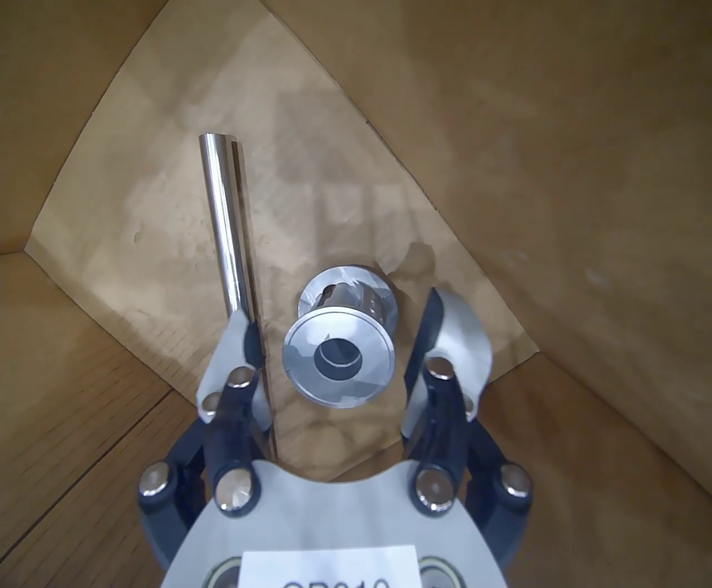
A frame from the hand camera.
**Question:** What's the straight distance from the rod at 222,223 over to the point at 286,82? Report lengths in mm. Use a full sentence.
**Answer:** The 3D distance between the rod at 222,223 and the point at 286,82 comes to 81 mm.

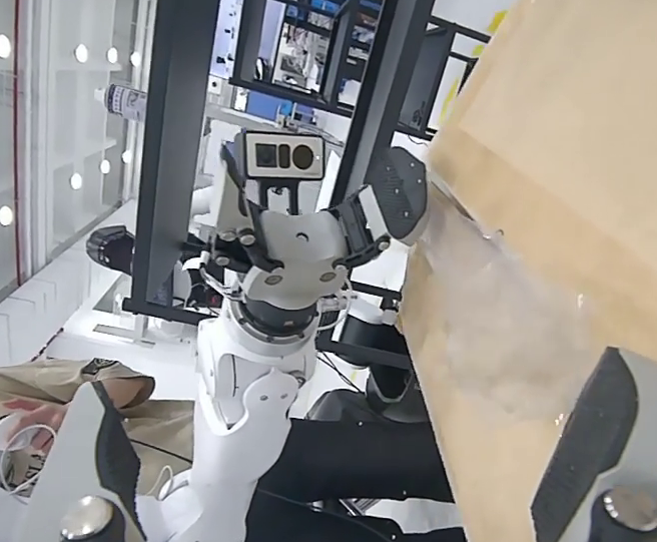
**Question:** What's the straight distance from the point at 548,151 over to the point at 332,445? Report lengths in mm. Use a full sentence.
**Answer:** The 3D distance between the point at 548,151 and the point at 332,445 comes to 722 mm.

